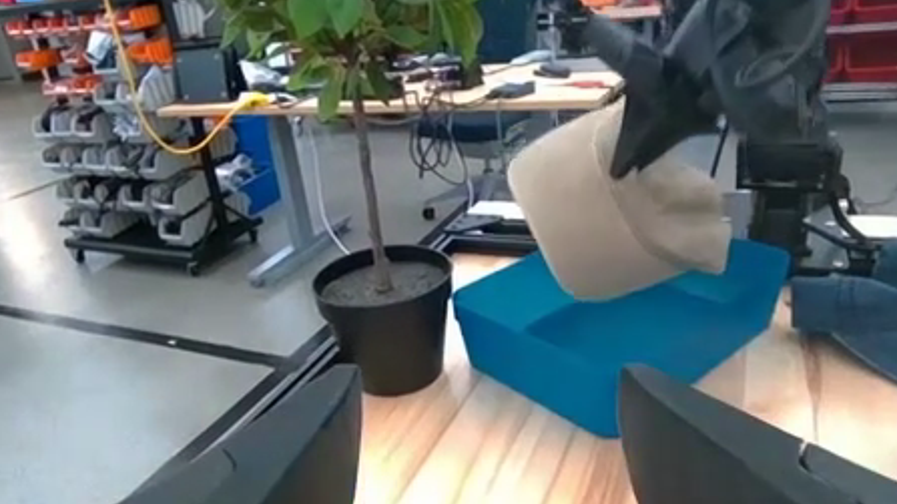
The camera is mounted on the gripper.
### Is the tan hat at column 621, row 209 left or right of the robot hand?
For the tan hat at column 621, row 209, it's right.

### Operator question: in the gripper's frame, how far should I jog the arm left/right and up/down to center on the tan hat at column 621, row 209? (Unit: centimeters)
It's 12.4 centimeters to the right and 5.5 centimeters down in the gripper's frame.

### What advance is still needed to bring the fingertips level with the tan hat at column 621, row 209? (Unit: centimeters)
I'd say 36.8 centimeters.

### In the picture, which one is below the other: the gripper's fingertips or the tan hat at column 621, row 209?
In the picture, the gripper's fingertips are below the tan hat at column 621, row 209.

